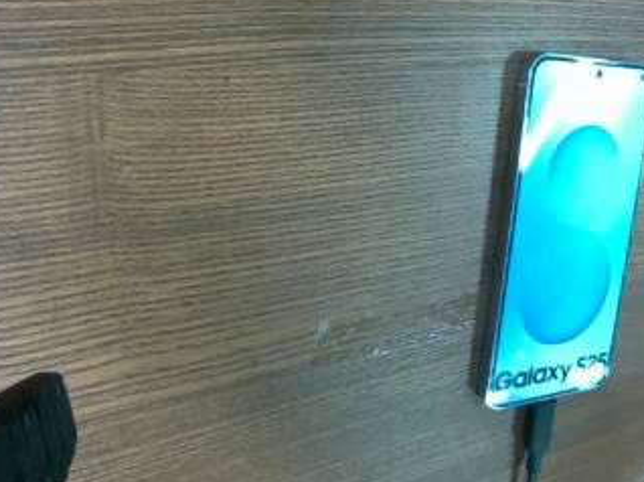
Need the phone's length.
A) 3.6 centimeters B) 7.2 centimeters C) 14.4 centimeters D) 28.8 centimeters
C) 14.4 centimeters
